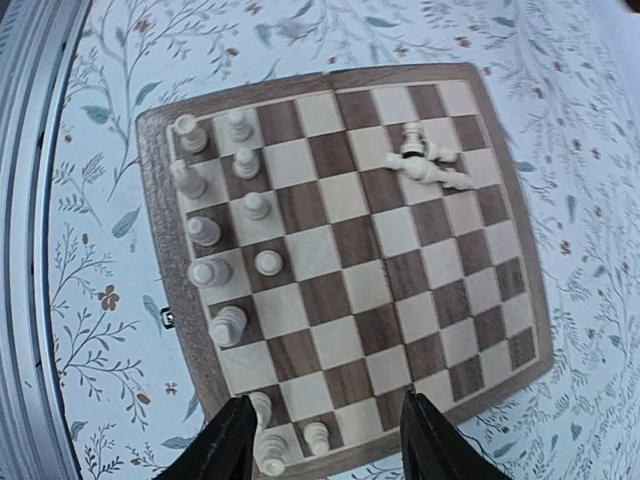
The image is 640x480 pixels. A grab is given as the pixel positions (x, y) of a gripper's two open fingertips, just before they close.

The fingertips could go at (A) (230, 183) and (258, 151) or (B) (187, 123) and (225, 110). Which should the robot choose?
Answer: A

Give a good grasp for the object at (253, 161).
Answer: [[219, 173], [274, 163]]

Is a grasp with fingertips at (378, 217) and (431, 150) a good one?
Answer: No

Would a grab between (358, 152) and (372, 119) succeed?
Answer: No

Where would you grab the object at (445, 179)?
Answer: [[414, 198], [448, 138]]

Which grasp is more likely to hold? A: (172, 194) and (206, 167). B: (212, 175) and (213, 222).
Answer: A

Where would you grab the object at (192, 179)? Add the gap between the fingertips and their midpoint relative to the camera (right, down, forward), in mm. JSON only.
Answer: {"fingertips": [[169, 203], [214, 166]], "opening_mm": 37, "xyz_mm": [-81, -33, 201]}

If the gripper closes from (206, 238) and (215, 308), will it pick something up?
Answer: Yes

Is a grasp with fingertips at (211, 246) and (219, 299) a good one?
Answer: Yes

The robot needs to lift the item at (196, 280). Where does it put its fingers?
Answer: [[210, 243], [213, 303]]

